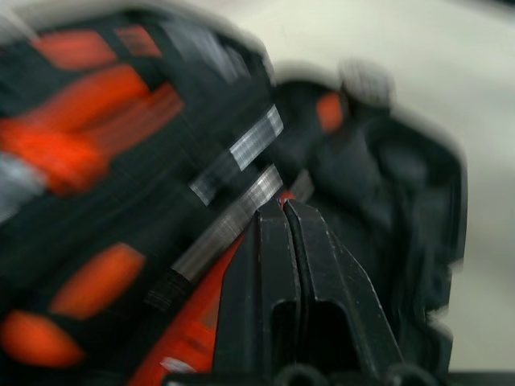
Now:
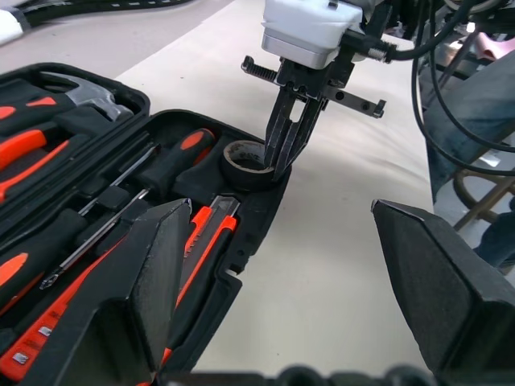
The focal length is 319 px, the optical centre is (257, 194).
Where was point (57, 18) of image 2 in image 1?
out of view
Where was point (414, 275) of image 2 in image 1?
on the gripper
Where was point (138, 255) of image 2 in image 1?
on the gripper
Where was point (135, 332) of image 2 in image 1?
on the gripper
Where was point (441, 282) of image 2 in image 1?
on the gripper
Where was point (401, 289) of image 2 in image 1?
on the gripper
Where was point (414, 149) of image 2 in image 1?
out of view
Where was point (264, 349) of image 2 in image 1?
out of view
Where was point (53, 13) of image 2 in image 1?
out of view
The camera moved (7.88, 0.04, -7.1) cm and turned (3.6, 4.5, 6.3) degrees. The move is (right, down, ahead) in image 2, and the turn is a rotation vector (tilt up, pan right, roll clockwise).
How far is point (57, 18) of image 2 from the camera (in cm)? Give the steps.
Same point in image 1: out of view, so can't triangulate
Depth by eye ≈ 39.0 cm
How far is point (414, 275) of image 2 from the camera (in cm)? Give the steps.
Same point in image 1: it moves with the camera, so can't triangulate
Depth by eye ≈ 7.8 cm
